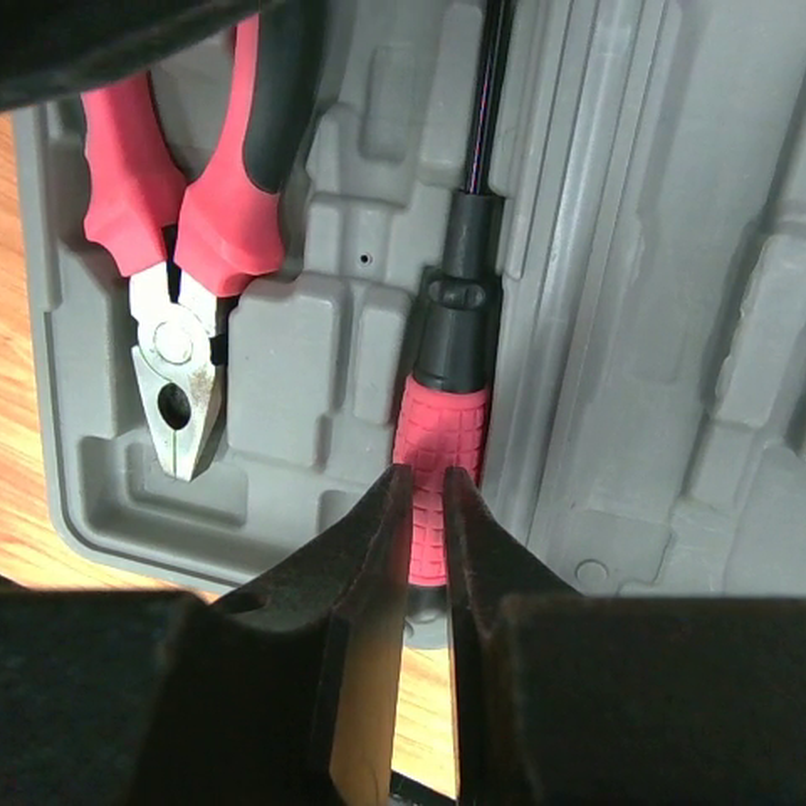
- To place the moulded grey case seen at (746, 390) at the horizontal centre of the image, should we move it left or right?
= left
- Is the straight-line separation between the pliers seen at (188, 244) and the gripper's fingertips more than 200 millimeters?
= No
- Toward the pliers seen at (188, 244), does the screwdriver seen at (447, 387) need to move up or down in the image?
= up
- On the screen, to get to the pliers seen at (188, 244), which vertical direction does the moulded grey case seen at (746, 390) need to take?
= up
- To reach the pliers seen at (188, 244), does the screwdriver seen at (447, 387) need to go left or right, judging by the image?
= left
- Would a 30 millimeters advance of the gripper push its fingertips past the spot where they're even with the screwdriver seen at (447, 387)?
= Yes
